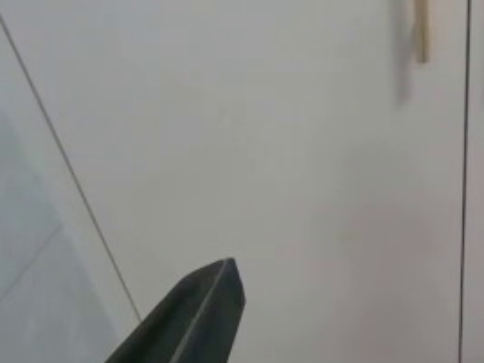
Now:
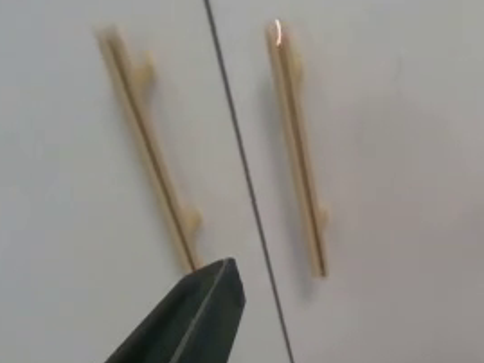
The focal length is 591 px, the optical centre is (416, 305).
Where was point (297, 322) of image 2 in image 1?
[478, 155]
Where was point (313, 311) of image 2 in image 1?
out of view
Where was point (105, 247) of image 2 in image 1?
[362, 87]
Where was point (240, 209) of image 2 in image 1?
[463, 57]
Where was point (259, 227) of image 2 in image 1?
[472, 72]
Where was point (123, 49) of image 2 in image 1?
out of view
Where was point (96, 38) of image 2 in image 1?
out of view
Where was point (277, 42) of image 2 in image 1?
out of view
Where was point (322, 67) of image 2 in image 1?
out of view
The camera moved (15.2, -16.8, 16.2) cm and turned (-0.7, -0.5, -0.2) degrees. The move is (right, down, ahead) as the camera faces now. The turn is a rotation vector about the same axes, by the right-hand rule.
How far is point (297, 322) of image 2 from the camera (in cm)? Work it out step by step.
Same point in image 1: (478, 155)
Lens distortion: small
Corrected for the turn = (478, 155) rotated by (0.7, 0.5, 0.2) degrees = (484, 147)
Parallax in x = 484 - 297 = 187 px
Pixels from centre = 484 - 416 = 68 px
Depth = (focal length · move right - pixels from centre · move ahead) / parallax = (591 · 15.2 - 68 · 16.2) / 187 = (8983.2 - 1101.6) / 187 = 7881.6 / 187 = 42.1 cm
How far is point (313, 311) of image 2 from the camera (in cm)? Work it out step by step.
Same point in image 1: out of view, so can't triangulate
Estimated depth ≈ 41.3 cm
